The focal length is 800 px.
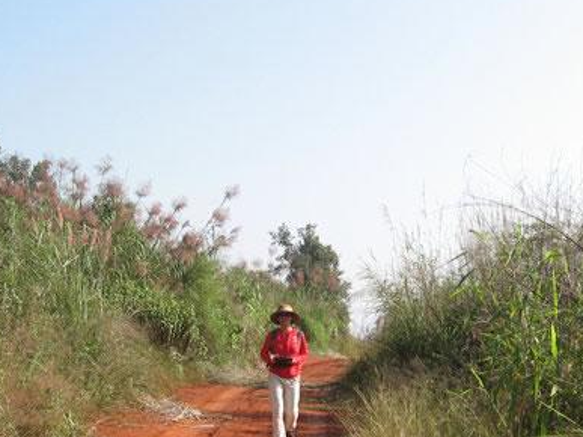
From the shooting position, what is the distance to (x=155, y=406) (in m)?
10.8

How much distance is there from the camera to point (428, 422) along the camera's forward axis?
23.0ft

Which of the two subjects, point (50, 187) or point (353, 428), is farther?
point (50, 187)

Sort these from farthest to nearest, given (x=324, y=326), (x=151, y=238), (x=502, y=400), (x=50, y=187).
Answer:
(x=324, y=326), (x=151, y=238), (x=50, y=187), (x=502, y=400)

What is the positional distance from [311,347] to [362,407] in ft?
48.5

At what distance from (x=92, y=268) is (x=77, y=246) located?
60 centimetres

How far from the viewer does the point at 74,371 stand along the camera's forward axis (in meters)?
8.73

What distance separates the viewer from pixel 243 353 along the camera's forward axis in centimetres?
1761

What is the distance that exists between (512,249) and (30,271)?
5870mm

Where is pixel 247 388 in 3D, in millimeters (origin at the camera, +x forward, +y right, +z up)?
(14457, -798, -3080)

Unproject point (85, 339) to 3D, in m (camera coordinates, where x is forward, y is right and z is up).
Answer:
(9.73, -2.54, -1.49)

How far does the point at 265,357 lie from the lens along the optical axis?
9.54 metres

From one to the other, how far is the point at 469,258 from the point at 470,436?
3.47m

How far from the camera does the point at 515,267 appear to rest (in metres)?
7.98

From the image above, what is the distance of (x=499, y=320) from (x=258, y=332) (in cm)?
1205

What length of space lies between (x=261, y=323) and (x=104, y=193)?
19.0 ft

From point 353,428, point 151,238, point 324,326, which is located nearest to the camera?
point 353,428

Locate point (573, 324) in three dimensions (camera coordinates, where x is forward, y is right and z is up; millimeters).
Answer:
(6583, 2290, -868)

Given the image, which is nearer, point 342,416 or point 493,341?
point 493,341

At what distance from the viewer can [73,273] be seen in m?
10.8

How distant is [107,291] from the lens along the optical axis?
13.4 metres

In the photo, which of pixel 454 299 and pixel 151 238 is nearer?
pixel 454 299

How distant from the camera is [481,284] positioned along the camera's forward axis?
28.6 ft
